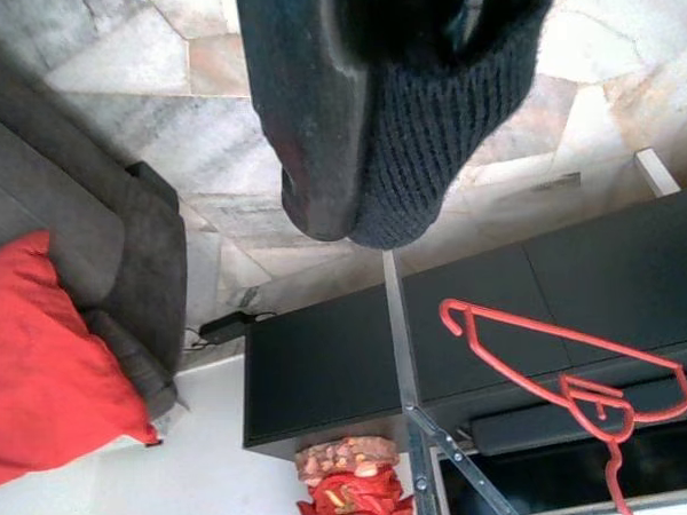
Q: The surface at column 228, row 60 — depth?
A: The surface at column 228, row 60 sits about 78.9 cm away.
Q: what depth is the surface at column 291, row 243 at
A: Looks like 116.0 cm.
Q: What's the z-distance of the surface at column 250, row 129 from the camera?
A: It's 92.2 cm away.
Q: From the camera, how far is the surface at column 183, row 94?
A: The camera is 84.0 cm from the surface at column 183, row 94.
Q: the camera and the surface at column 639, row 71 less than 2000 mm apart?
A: Yes.
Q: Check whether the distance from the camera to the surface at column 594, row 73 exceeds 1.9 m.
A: No.
